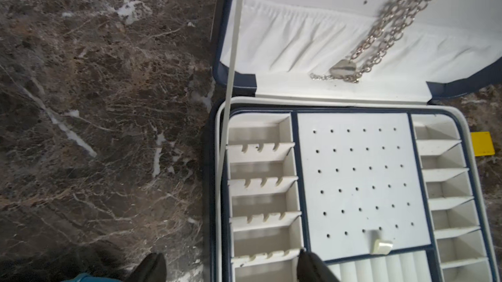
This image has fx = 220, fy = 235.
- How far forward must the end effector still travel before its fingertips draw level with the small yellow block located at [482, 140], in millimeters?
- 189 millimeters forward.
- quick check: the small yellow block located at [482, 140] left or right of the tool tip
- Right, I think.
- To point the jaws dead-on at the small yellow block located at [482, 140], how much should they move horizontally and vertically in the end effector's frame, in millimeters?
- Shift 322 millimeters right and 44 millimeters down.
